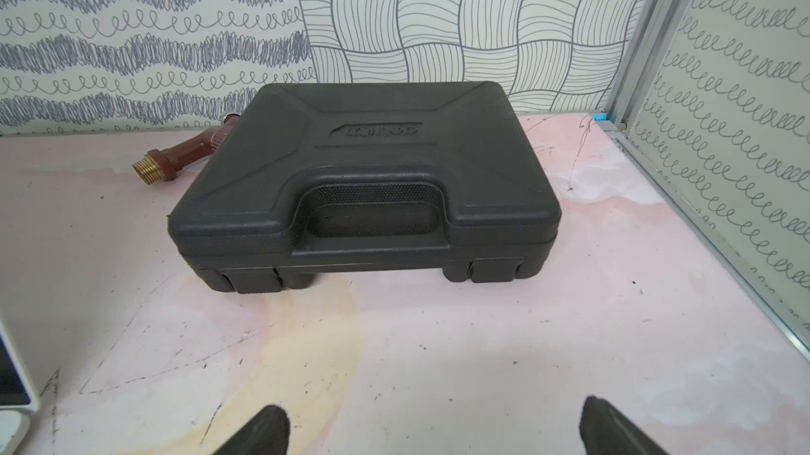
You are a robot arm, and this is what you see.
up or down, tool frame, gripper line to the black toolbox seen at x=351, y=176, how far

Shift 28 millimetres up to line up.

Going 300 millimetres along the direction the fingers point: short of the black toolbox still? Reply YES or NO.

NO

Estimate the left/right move needed to align the gripper with the black toolbox.

It's 54 millimetres to the left.

